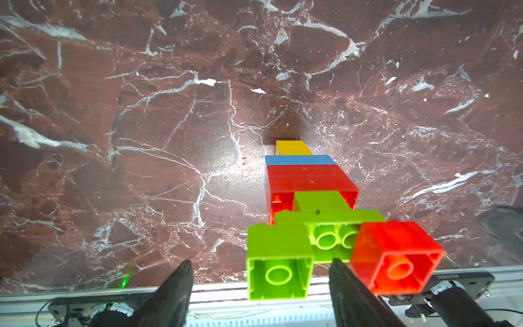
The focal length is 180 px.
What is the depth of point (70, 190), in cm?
22.4
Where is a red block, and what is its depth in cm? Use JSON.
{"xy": [396, 254], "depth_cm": 8.7}
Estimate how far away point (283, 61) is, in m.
0.18
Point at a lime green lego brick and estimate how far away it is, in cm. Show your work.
Location: (316, 200)
Opposite edges: (293, 201), (345, 200)
Apparent span = √((345 - 293)² + (201 - 200)²) = 52 px
True span ≈ 3.3 cm
Depth = focal length × true span / apparent span = 180 × 3.3 / 52 = 11.4 cm
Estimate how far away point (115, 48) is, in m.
0.17
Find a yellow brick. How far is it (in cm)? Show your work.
Location: (287, 148)
Opposite edges: (276, 147), (307, 147)
Apparent span = 307 - 276 = 31 px
True span ≈ 3.4 cm
Depth = focal length × true span / apparent span = 180 × 3.4 / 31 = 19.7 cm
